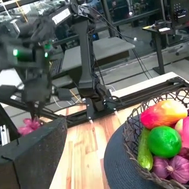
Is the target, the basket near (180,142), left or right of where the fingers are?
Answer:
right
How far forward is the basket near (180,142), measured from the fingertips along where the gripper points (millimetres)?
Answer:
193 millimetres
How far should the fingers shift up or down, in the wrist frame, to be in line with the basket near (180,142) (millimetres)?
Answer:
down: 156 millimetres
